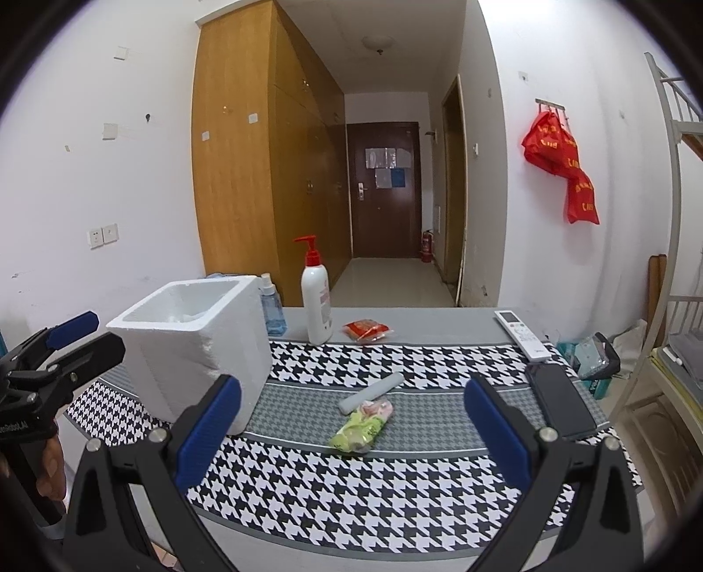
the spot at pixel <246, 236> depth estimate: 5.0 ft
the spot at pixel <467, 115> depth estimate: 5.0 ft
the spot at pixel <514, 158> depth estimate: 3.4 ft
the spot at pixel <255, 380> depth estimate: 1.2 ft
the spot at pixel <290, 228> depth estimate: 5.7 ft
